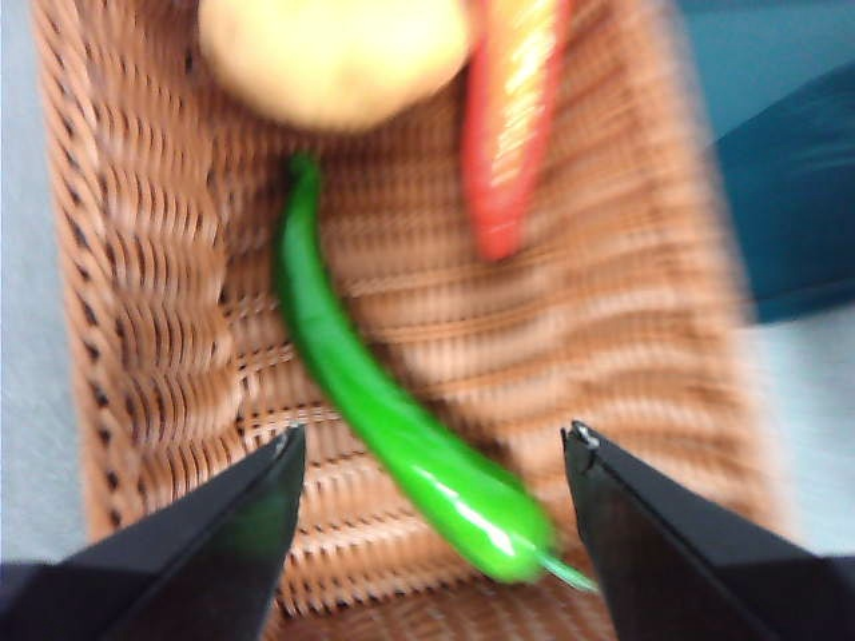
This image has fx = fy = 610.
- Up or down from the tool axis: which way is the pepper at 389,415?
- Down.
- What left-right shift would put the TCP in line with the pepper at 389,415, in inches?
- 0.6 inches to the left.
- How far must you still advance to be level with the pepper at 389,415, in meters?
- 0.059 meters.
